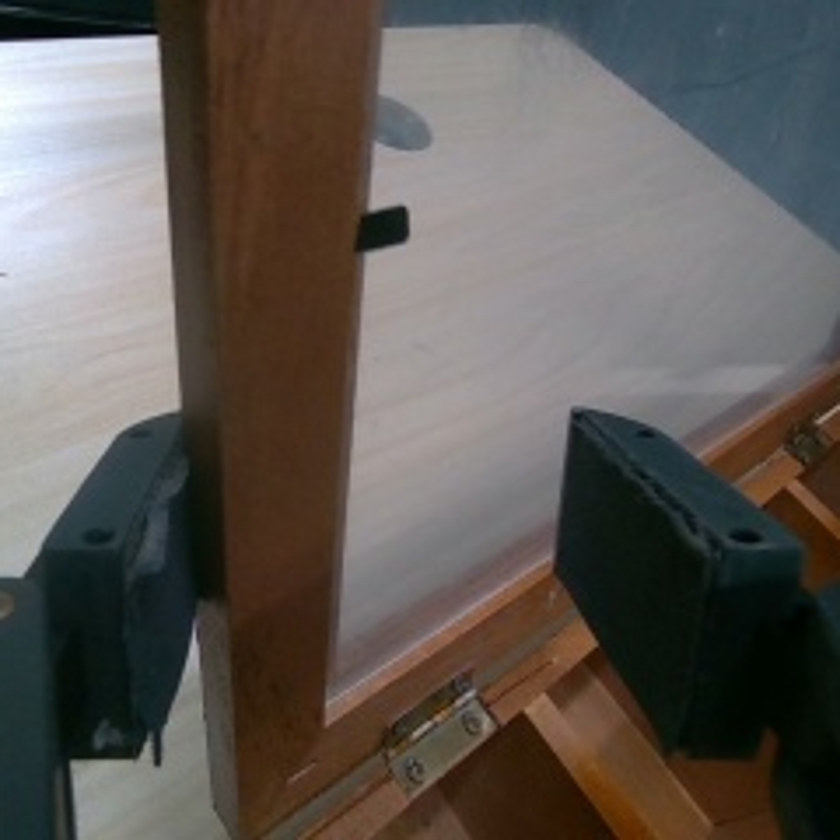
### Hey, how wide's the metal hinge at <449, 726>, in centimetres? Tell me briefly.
Just about 1.1 centimetres.

